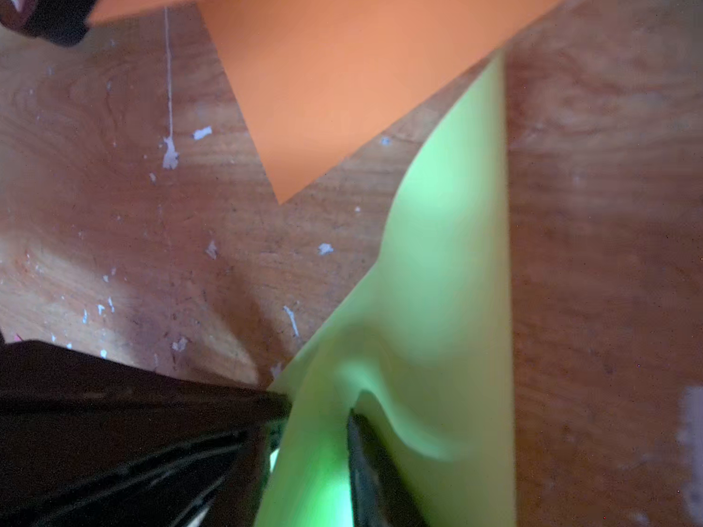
1. What forward advance puts the fingertips level with the orange paper seen at (335, 56)?
Around 4.9 centimetres forward.
2. What's the horizontal offset of the orange paper seen at (335, 56) from the tool tip in this view?
Just about 0.7 centimetres right.
